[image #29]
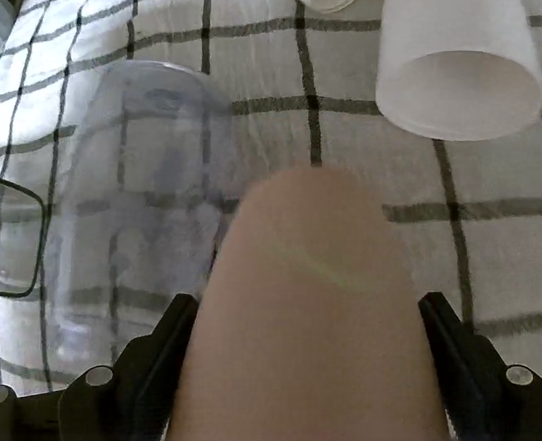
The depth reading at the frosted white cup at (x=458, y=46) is 10 cm.
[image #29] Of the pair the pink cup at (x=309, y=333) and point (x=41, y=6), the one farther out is point (x=41, y=6).
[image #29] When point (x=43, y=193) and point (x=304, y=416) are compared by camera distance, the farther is point (x=43, y=193).
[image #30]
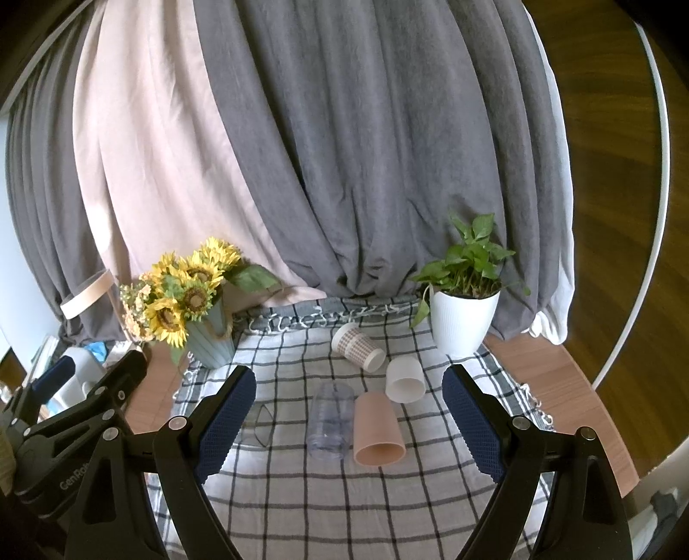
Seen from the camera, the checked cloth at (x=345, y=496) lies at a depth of 30 cm.
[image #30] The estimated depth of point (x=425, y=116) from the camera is 41 cm.
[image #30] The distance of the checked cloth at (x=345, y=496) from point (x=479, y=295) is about 41 cm.
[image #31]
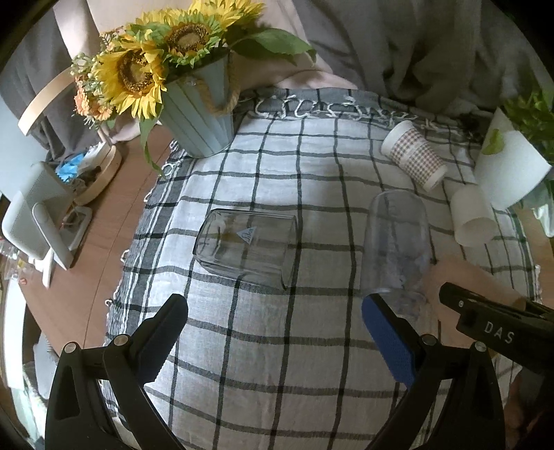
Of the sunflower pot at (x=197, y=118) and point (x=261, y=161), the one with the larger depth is point (x=261, y=161).
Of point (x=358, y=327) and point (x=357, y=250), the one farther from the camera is point (x=357, y=250).
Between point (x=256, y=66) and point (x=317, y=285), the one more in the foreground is point (x=317, y=285).
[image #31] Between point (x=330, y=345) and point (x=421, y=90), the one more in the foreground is point (x=330, y=345).
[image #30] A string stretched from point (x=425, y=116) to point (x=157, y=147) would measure 58 cm.
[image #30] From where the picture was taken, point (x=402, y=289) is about 64 cm away.
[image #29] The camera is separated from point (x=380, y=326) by 8 cm.
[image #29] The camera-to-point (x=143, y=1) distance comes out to 23 cm.
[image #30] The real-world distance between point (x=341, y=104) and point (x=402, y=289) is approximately 44 cm.
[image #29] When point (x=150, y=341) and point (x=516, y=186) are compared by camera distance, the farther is point (x=516, y=186).
